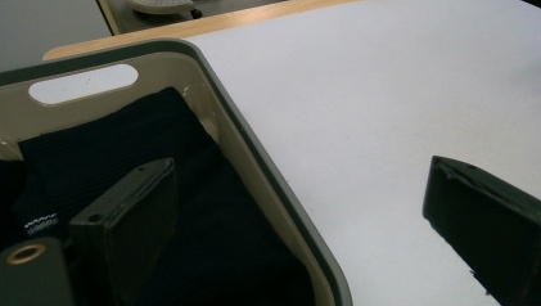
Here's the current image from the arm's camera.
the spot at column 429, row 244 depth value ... 220 millimeters
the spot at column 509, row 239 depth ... 64 millimeters
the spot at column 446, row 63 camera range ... 381 millimeters
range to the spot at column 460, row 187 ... 74 millimeters
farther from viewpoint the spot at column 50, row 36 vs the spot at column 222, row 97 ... The spot at column 50, row 36
